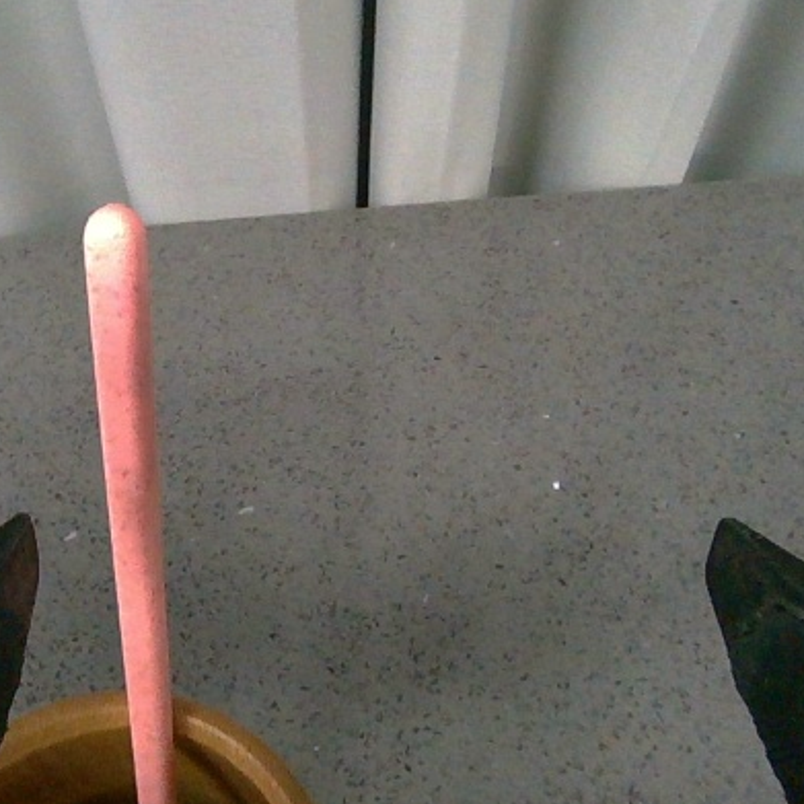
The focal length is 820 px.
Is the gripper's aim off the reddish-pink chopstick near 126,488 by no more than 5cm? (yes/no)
Yes.
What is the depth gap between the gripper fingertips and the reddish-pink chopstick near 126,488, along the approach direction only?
1.1cm along the approach axis.
